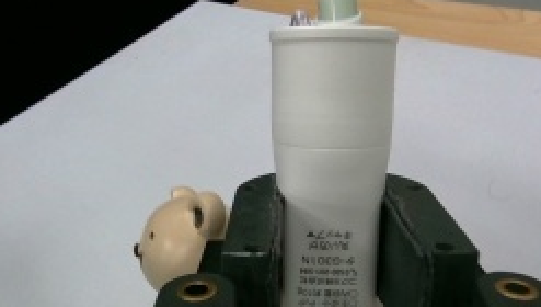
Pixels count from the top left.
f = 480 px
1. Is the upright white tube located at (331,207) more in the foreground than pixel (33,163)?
yes
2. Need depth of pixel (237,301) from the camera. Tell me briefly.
The camera is 0.071 metres from pixel (237,301).
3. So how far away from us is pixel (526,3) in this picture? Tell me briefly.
About 1.267 metres.
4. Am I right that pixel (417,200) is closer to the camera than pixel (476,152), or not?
yes
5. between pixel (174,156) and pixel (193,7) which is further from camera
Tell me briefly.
I'd go with pixel (193,7).
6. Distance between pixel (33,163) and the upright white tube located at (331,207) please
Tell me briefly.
Close to 0.325 metres.
